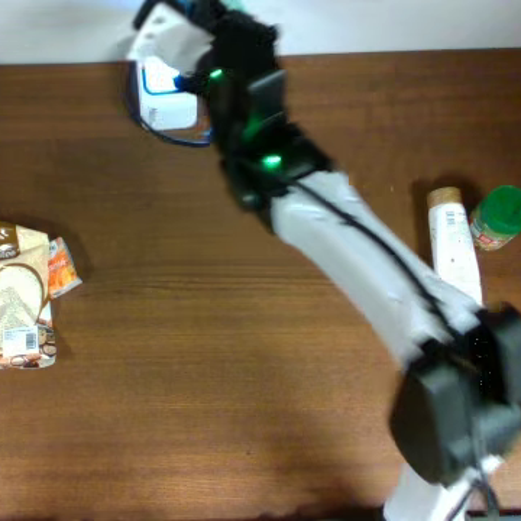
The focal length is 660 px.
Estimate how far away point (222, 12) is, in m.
0.64
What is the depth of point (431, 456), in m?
0.48
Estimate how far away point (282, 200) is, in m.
0.56
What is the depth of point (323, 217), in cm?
54.4
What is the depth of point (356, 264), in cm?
51.2
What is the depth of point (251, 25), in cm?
57.3
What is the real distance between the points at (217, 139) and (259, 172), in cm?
6.9
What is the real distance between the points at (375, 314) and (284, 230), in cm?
11.8
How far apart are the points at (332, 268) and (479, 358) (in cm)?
13.1
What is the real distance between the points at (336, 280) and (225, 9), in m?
0.29
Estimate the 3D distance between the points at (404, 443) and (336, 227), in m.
0.18
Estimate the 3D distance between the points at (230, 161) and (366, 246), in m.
0.15
